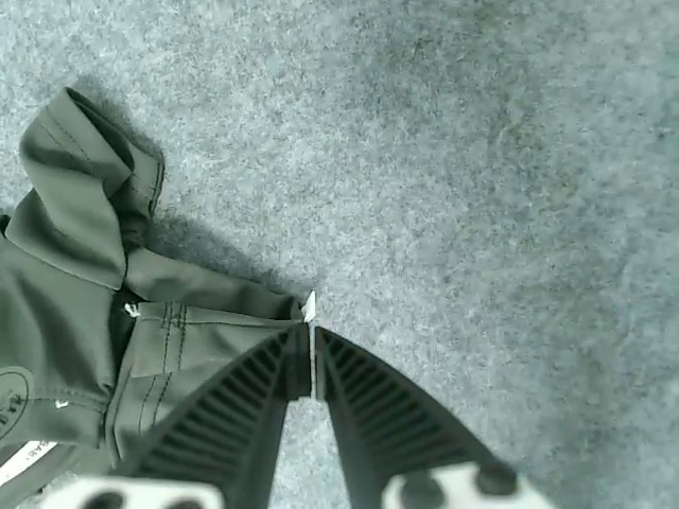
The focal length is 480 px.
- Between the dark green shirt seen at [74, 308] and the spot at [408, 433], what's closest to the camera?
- The spot at [408, 433]
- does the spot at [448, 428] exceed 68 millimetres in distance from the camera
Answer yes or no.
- Yes
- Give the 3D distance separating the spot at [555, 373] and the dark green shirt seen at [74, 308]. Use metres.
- ~0.228 metres
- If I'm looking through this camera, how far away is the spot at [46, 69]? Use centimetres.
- ~22.6 centimetres
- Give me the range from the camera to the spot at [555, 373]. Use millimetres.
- ~237 millimetres
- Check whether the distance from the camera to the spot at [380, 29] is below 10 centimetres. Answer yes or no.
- No
